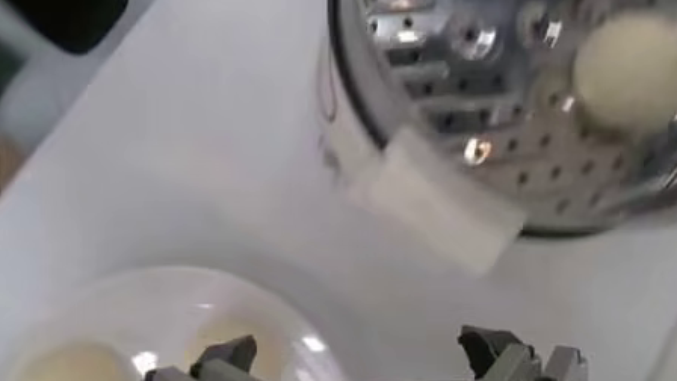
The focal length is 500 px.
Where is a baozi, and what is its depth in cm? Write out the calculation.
Pixel: (632, 70)
Edges: (633, 11), (633, 135)
Size in the image = 135 − 11 = 124 px
Real size ≈ 8.1 cm
Distance = focal length × real size / size in the image = 500 × 8.1 / 124 = 32.7 cm
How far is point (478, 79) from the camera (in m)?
0.336
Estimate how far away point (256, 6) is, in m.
0.472
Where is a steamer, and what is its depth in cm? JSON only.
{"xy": [451, 76], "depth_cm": 33.3}
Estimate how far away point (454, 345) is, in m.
0.473
